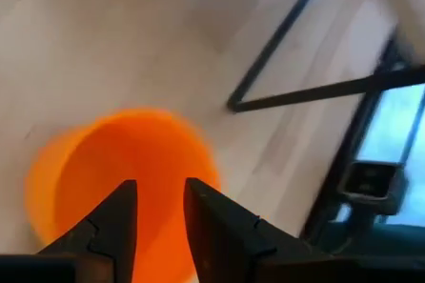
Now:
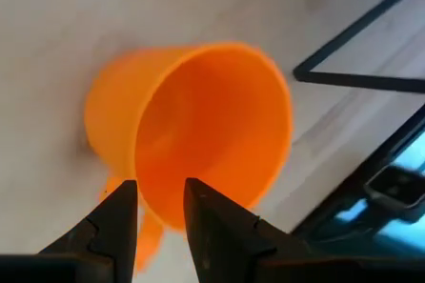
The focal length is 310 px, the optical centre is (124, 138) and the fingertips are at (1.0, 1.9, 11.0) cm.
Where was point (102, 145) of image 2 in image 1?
[44, 222]
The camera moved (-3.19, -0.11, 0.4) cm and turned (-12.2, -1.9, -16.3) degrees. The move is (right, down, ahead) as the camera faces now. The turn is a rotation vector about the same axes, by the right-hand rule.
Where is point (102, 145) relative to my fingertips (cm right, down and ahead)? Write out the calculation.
Match in image 1: (44, 222)
Lens distortion: small
Corrected for the turn = (44, 222) rotated by (12.2, 1.9, 16.3) degrees = (46, 131)
Disparity in x = 46 - 102 = -56 px
Pixels from centre = 46 - 124 = -78 px
Depth = (focal length · move right - pixels from centre · move ahead) / disparity = (310 · (-3.19) - (-78) · 0.4) / (-56) = (-988.9 - (-31.2)) / (-56) = -957.7 / (-56) = 17.1 cm
Right of the camera = (x - centre x) · depth / focal length = (102 - 124) · 17.1 / 310 = -1.2 cm
Down from the camera = (y - centre y) · depth / focal length = (145 - 138) · 17.1 / 310 = 0.4 cm
From the fingertips = (right, down, depth) - fingertips = (-1.2, 0.4, 17.1) - (1.0, 1.9, 11.0) = (-2.2, -1.5, 6.1) cm
Between the fingers? no
